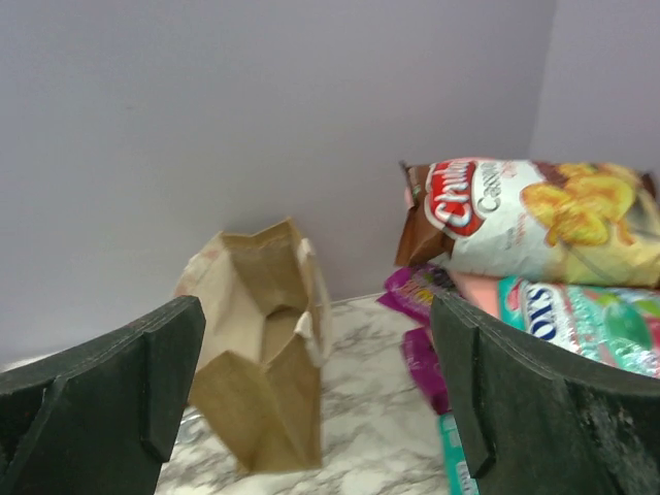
[request] Estimate how far from the lens the chips bag at (535, 217) is. [inches] Answer in a sentence.
[reply] The camera is 14.3 inches from the chips bag at (535, 217).
[request] What's the straight distance from the chips bag at (535, 217) over to the paper bag at (263, 351) in inches? Tell me briefly.
[reply] Around 23.8 inches, point to point.
[request] Which of the point at (509, 357) or the point at (322, 323) is the shorter distance from the camera? Answer in a sentence.
[reply] It looks like the point at (509, 357) is nearer.
[request] i need the depth for the paper bag at (263, 351)
[inches] Tell me briefly.
[reply] About 32.2 inches.
[request] Estimate the camera's range to the point at (223, 269). [inches] Tell me briefly.
[reply] Approximately 29.0 inches.
[request] Next: depth of the point at (100, 200) minus depth of the point at (548, 283). [inches] Tell me briefly.
[reply] Around 11.4 inches, I think.
[request] Depth check: which is nearer the camera, the point at (13, 129) or the point at (642, 459)? Tell me briefly.
[reply] Should be the point at (642, 459).
